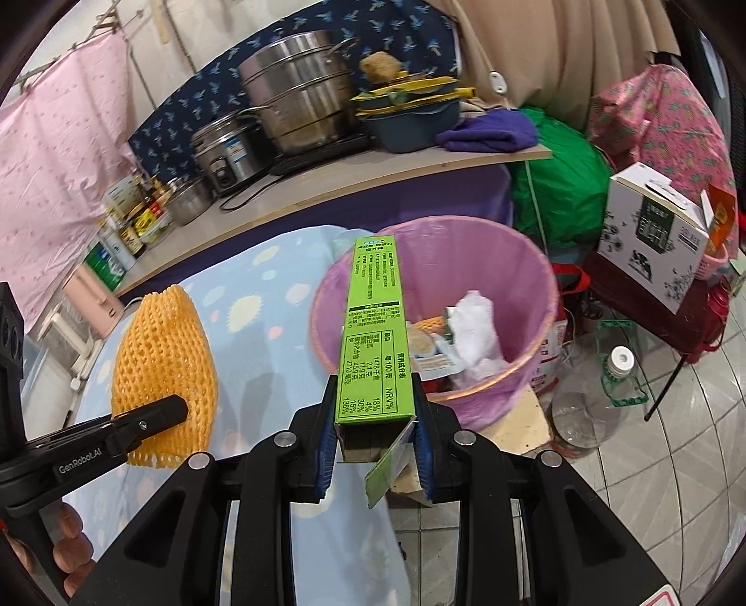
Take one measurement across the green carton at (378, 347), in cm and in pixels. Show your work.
Physical size ≈ 2.7 cm
Edge pixels: (341, 351), (407, 345)
Size in the image = √((407 − 341)² + (351 − 345)²) = 66 px
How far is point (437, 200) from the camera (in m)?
0.598
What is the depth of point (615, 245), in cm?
49.9
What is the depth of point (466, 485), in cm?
6.2
